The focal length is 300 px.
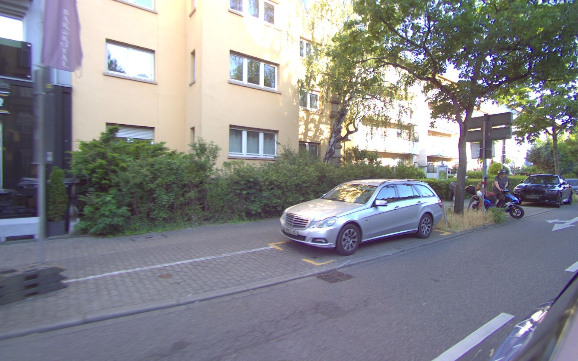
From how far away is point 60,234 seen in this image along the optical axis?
7.25m

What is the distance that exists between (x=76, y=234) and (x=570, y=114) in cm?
2783

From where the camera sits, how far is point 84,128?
11.0m

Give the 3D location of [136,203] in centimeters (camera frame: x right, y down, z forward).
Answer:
(-410, 71, 826)

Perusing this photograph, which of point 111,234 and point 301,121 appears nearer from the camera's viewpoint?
point 111,234

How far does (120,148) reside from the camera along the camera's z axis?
8.73 metres

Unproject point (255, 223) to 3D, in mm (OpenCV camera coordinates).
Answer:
(-913, 1383, 9184)

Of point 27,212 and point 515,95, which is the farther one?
point 515,95

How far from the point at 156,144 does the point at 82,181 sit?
2.81m

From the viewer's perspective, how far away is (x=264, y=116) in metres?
13.4

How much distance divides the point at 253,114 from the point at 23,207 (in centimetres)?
832

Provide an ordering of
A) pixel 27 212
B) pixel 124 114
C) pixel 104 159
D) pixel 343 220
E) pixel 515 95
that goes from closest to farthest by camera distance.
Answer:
1. pixel 343 220
2. pixel 27 212
3. pixel 104 159
4. pixel 124 114
5. pixel 515 95

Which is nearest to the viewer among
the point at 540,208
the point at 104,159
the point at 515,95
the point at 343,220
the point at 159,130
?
the point at 343,220

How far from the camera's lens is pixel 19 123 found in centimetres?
981

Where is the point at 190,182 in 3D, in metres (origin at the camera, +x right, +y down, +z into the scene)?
(-2.91, 0.15, 9.15)

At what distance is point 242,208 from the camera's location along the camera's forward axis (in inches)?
389

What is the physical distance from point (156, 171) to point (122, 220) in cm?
167

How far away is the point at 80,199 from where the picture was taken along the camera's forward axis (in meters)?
7.94

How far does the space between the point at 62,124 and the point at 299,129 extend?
35.8 ft

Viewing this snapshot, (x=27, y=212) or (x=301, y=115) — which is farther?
(x=301, y=115)

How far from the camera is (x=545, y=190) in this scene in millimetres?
15451

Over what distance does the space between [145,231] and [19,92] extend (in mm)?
6714

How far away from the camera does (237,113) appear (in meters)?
12.5
